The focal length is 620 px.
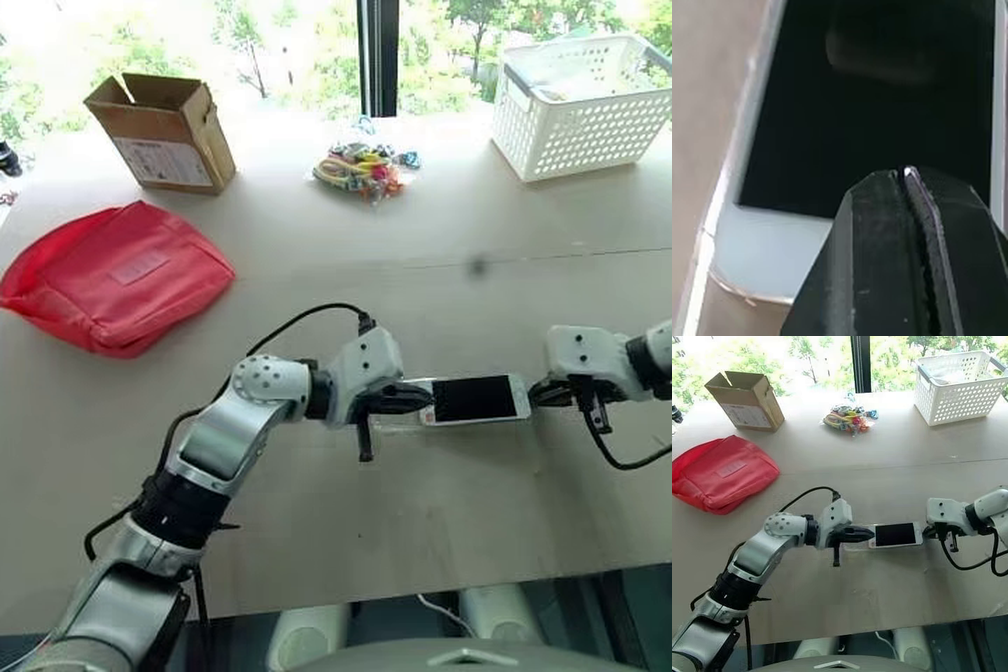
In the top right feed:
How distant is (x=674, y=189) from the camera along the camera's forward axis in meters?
0.132

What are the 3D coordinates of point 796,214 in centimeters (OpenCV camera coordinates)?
(-0.8, 0.8, 11.4)

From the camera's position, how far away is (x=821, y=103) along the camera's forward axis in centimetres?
12.7

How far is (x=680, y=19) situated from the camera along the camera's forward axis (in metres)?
0.162

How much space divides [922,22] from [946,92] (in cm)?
2.0

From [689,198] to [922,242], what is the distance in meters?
0.072

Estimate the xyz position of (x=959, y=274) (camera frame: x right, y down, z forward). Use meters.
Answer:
(0.013, 0.011, 0.065)

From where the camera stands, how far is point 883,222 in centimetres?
7.4

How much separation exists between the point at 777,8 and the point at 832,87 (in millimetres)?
26

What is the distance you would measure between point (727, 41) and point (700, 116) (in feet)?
0.084

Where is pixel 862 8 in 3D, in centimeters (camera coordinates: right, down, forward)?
(0.5, -3.6, 14.0)

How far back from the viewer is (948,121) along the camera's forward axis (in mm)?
125

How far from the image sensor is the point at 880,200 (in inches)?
3.19

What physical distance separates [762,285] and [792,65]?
4.8 cm

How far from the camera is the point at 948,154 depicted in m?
0.121

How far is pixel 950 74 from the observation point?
13.2cm

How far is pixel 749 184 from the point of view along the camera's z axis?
4.60 inches
